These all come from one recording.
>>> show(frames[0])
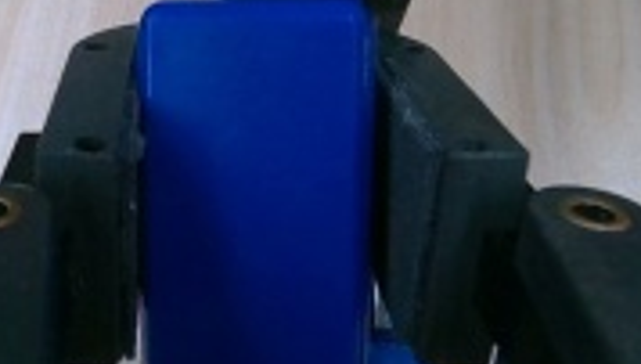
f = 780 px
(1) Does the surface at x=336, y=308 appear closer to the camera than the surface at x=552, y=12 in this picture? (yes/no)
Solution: yes
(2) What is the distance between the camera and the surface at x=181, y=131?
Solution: Its depth is about 7.1 cm.
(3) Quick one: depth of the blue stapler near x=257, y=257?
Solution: The blue stapler near x=257, y=257 sits about 7.4 cm away.
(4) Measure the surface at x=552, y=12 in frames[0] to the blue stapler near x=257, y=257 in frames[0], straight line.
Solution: It comes to 14.5 cm.
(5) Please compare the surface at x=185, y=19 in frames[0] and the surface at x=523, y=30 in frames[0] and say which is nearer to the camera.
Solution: The nearer one is the surface at x=185, y=19 in frames[0].
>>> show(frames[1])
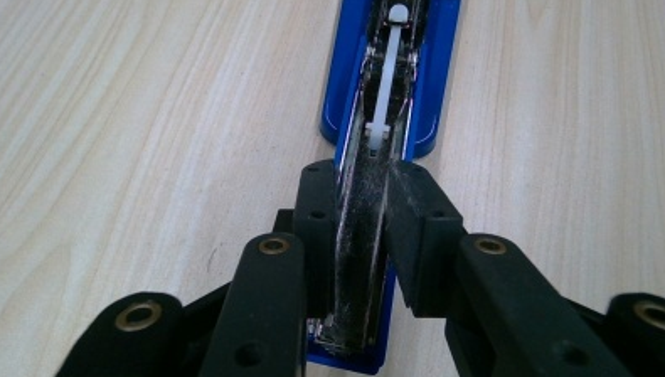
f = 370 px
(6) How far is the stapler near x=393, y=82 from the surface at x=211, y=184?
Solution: My estimate is 8.4 cm.
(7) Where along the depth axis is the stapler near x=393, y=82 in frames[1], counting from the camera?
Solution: Close to 12.3 cm.
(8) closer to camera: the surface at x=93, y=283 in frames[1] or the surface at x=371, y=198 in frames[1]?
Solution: The surface at x=371, y=198 in frames[1] is closest.
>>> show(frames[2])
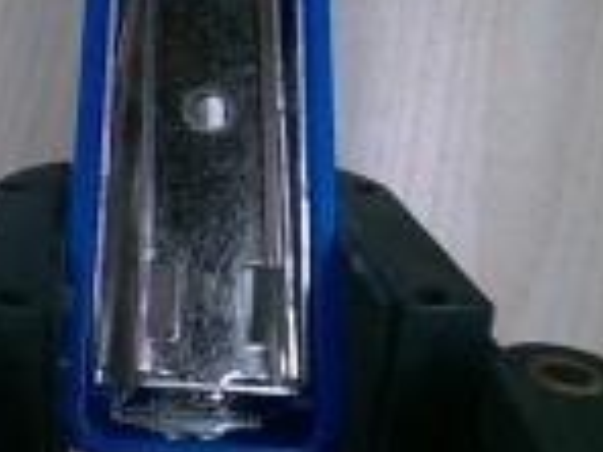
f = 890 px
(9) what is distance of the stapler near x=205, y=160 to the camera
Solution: Its depth is about 8.7 cm.
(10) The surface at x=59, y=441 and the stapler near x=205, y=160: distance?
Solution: The distance is about 3.0 cm.
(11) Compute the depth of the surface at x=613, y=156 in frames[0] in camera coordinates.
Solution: Estimated at 18.3 cm.
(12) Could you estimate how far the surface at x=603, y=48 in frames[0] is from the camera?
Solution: Approximately 19.2 cm.
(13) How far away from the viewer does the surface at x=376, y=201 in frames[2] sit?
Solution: Roughly 9.5 cm.
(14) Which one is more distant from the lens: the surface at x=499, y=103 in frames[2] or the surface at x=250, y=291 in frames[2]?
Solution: Looks like the surface at x=499, y=103 in frames[2].
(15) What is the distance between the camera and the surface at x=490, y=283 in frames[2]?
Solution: 13.4 cm.
